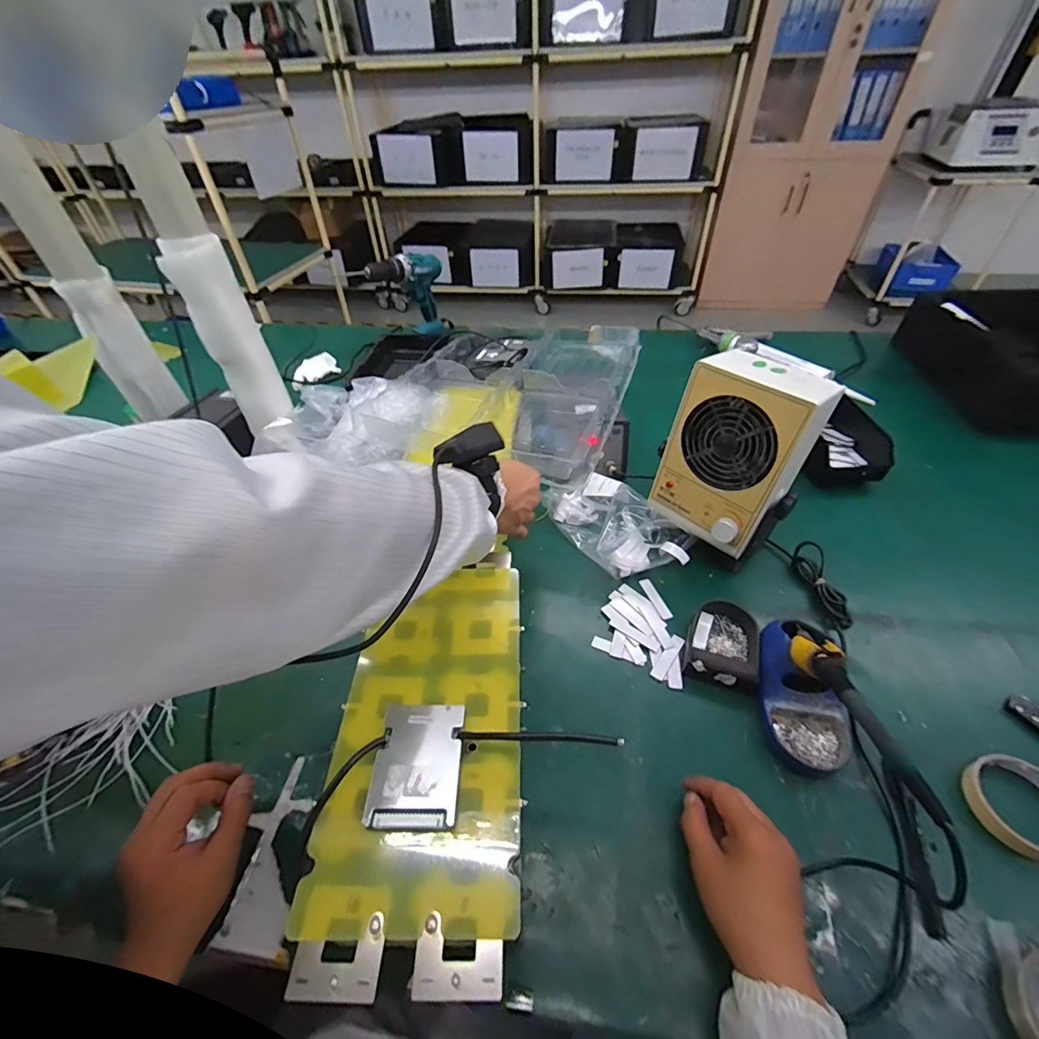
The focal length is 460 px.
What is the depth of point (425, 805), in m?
0.320
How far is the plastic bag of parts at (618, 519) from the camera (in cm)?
65.9
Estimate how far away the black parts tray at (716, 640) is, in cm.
54.1
